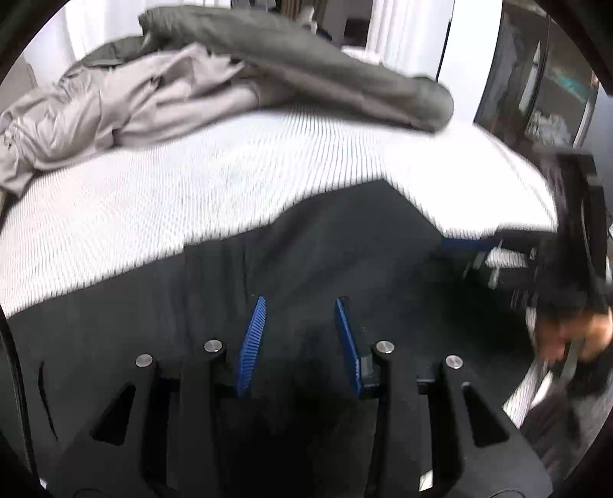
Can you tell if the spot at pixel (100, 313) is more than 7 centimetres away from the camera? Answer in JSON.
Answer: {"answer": true}
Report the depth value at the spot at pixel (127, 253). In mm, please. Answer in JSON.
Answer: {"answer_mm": 223}
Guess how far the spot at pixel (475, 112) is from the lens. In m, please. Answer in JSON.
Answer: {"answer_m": 1.423}
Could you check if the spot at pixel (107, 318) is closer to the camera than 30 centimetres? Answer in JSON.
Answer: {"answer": true}
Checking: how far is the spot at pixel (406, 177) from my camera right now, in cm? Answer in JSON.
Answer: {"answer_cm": 38.9}
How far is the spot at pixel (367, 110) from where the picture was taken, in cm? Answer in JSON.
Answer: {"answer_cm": 49.3}
